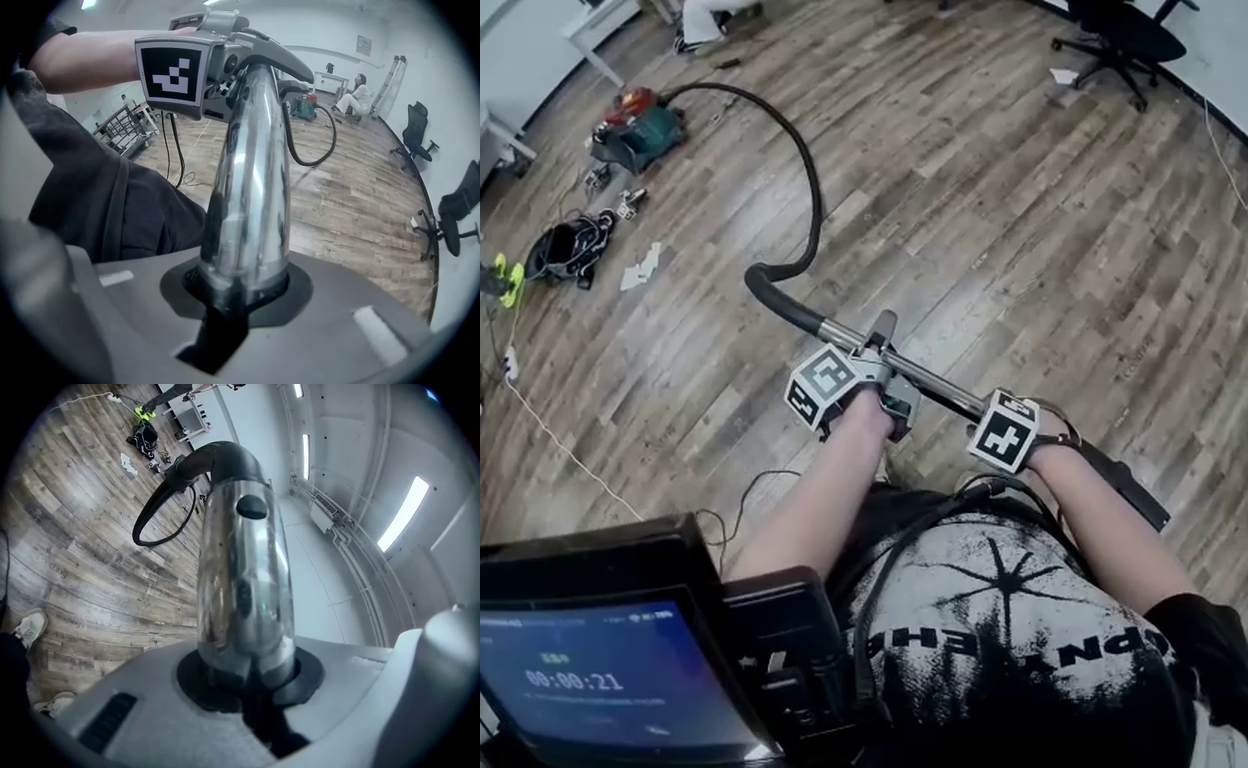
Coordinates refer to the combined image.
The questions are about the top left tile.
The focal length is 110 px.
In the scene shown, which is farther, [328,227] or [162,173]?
[162,173]

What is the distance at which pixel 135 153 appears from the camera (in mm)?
1955

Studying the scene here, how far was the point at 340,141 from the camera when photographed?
1224mm

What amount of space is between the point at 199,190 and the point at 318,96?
397.0 cm

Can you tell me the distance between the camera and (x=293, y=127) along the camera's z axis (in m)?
1.502

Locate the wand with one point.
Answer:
(248, 188)

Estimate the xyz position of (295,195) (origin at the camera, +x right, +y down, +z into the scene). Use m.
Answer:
(0.485, 0.063, 0.932)

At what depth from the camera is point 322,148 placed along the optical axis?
1191 millimetres

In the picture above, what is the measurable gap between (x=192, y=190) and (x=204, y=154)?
562mm

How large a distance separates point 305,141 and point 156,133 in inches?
121.64

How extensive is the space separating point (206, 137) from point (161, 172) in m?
0.844

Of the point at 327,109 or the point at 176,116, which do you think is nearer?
the point at 327,109

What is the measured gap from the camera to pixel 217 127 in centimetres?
179.1

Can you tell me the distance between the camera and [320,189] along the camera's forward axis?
3.006 ft

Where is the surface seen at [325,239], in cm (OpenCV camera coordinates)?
(64.8, 38.6, 68.9)

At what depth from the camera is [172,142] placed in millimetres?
1793

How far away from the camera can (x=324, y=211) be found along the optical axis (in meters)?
0.806

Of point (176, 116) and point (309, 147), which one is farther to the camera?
point (176, 116)

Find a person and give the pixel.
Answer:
(352, 94)
